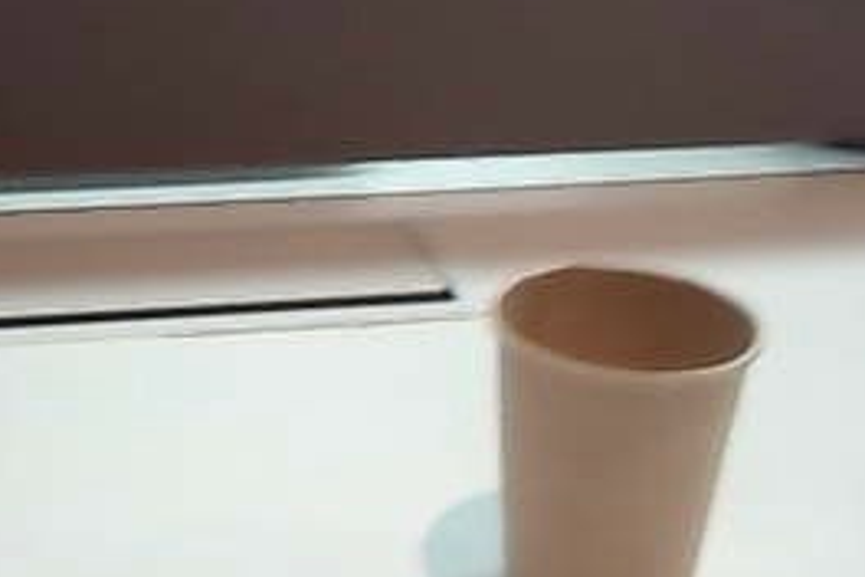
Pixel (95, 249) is 0.0 cm above the work surface.
